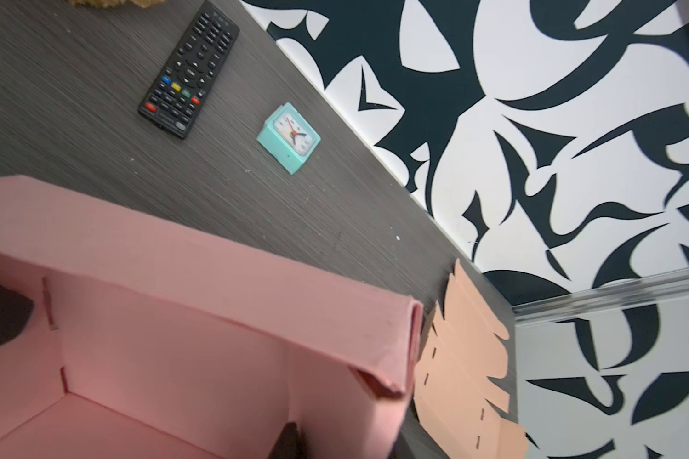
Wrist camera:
Which way, and how far, should the hand shift sideways to be centered on the paper box near (108, 409) in centimetres? Tell me briefly.
Answer: Close to 10.9 centimeters left.
If the hand keeps moving straight where it points, how far until the fingertips are level with the paper box near (108, 409) in centimetres? Answer in a sentence.
Answer: It's 4.1 centimeters.
